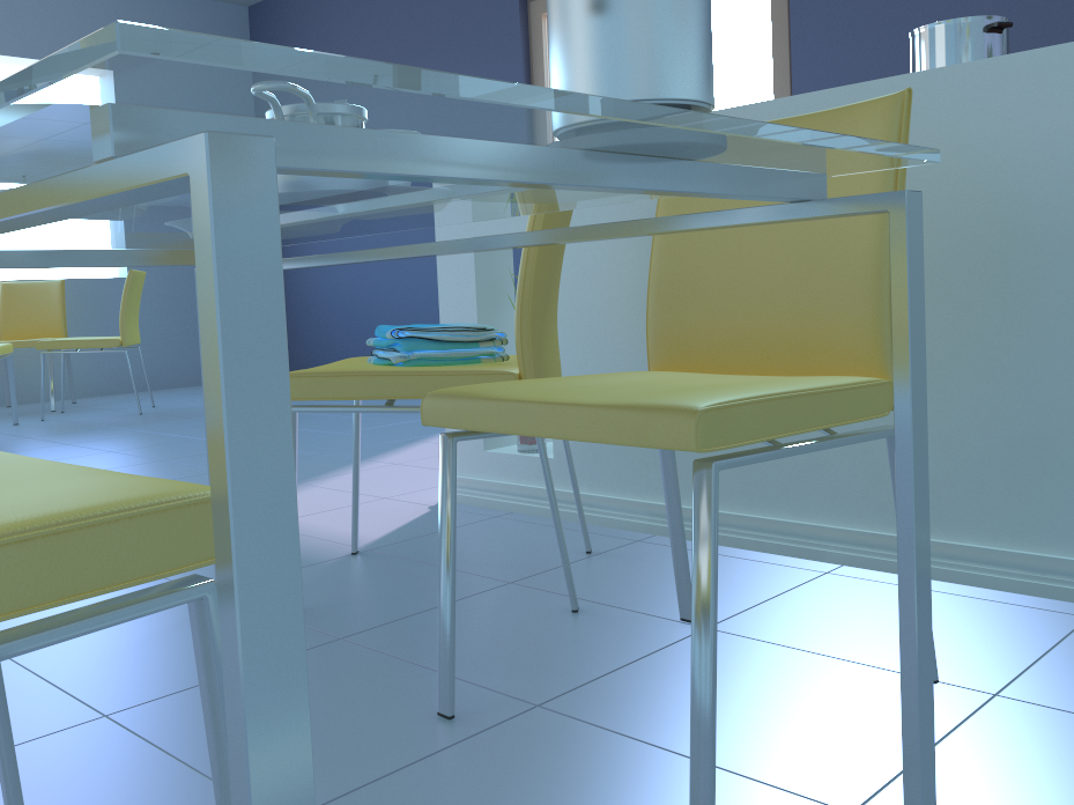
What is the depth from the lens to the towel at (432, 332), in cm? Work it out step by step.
Edge pixels: (375, 332), (504, 332)
Actual size parallel to the image plane ≈ 21.8 cm
Size in the image = 504 − 375 = 129 px
Focal length ≈ 1030 px
Distance from the camera = focal length × actual size ÷ size in the image = 1030 × 21.8 ÷ 129 = 174.1 cm
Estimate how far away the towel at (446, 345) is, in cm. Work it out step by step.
Edge pixels: (367, 344), (504, 344)
Actual size parallel to the image plane ≈ 23.3 cm
Size in the image = 504 − 367 = 137 px
Distance from the camera = focal length × actual size ÷ size in the image = 1030 × 23.3 ÷ 137 = 175.2 cm
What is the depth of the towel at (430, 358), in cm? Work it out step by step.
Edge pixels: (369, 358), (508, 355)
Actual size parallel to the image plane ≈ 23.6 cm
Size in the image = √((508 − 369)² + (358 − 355)²) = 139 px
Distance from the camera = focal length × actual size ÷ size in the image = 1030 × 23.6 ÷ 139 = 174.9 cm
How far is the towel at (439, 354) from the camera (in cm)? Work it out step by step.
Edge pixels: (372, 357), (506, 354)
Actual size parallel to the image plane ≈ 22.7 cm
Size in the image = √((506 − 372)² + (357 − 354)²) = 134 px
Distance from the camera = focal length × actual size ÷ size in the image = 1030 × 22.7 ÷ 134 = 174.5 cm
